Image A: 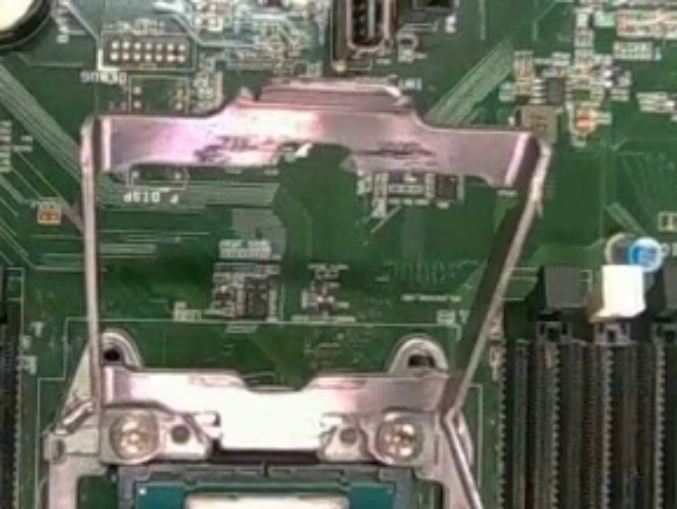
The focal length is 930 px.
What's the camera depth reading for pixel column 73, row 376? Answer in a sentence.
Measured from the camera, pixel column 73, row 376 is 6.4 inches away.
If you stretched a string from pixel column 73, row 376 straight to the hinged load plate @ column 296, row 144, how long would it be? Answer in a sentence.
The Euclidean distance from pixel column 73, row 376 to the hinged load plate @ column 296, row 144 measures 2.3 inches.
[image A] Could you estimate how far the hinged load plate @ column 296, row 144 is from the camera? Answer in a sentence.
From where the picture was taken, the hinged load plate @ column 296, row 144 is about 6.7 inches away.
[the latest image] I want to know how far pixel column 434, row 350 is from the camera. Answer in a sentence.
The distance between the lens and pixel column 434, row 350 is 6.8 inches.
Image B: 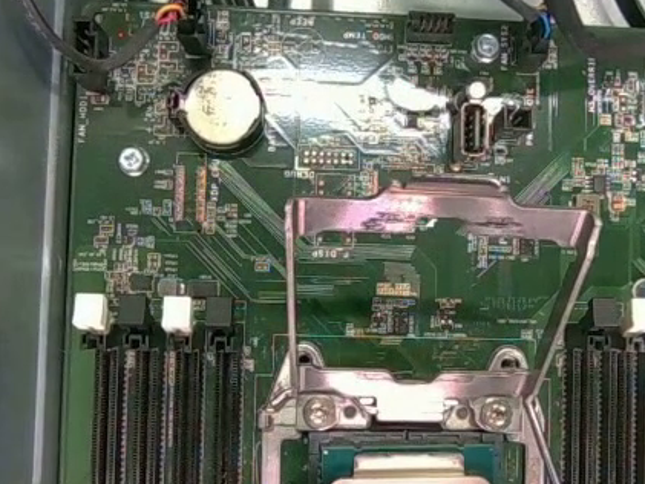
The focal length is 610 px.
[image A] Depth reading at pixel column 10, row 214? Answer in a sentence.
Looking through the camera, pixel column 10, row 214 is about 6.3 inches away.
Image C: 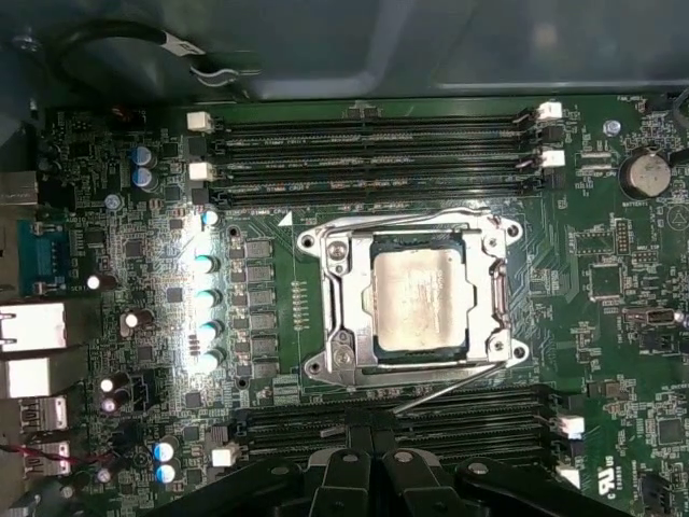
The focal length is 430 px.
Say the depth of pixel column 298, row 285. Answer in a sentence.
From the lens, pixel column 298, row 285 is about 7.5 inches away.
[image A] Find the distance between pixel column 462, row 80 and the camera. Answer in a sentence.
The z-distance from the camera to pixel column 462, row 80 is 6.9 inches.
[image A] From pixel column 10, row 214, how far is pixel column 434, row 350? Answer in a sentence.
The real-world distance between pixel column 10, row 214 and pixel column 434, row 350 is approximately 3.2 inches.
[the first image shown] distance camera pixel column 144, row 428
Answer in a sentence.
Pixel column 144, row 428 is at a depth of 6.2 inches.
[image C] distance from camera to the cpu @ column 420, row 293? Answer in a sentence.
Along the camera's viewing axis, the cpu @ column 420, row 293 is 7.4 inches out.
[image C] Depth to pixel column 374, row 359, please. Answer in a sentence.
Along the camera's viewing axis, pixel column 374, row 359 is 7.4 inches out.
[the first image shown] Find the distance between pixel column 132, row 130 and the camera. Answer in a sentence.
The distance between the lens and pixel column 132, row 130 is 6.3 inches.
